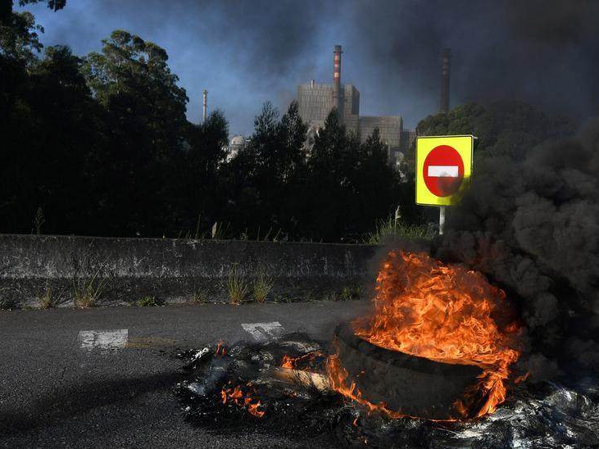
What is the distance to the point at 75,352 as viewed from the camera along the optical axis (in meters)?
5.73

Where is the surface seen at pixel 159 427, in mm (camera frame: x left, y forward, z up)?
(794, 4039, -1162)

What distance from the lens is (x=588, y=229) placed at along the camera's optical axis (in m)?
4.24

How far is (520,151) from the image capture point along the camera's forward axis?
5.77 metres

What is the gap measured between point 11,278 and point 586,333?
19.0 feet

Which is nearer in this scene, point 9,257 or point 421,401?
point 421,401

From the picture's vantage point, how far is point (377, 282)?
4.78 meters

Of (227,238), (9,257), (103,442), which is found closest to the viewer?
(103,442)

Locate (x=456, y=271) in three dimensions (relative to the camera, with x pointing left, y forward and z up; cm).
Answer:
(-101, 433, -30)

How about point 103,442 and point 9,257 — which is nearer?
point 103,442

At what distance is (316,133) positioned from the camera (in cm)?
1359

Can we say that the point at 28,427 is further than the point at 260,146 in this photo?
No

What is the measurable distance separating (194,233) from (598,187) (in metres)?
8.04

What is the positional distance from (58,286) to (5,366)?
2.47 m

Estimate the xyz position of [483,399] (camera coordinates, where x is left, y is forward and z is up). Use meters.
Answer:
(-1.10, 4.03, -1.05)

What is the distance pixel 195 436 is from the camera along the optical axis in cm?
389

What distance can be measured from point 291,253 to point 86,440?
16.7 ft

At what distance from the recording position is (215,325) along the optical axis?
692cm

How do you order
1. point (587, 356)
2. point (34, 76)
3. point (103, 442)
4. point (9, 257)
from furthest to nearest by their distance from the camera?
point (34, 76)
point (9, 257)
point (587, 356)
point (103, 442)

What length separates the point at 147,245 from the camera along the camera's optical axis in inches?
319

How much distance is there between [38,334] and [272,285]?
2.94 m

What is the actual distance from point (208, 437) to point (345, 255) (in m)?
5.40

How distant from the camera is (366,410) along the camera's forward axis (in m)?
4.12
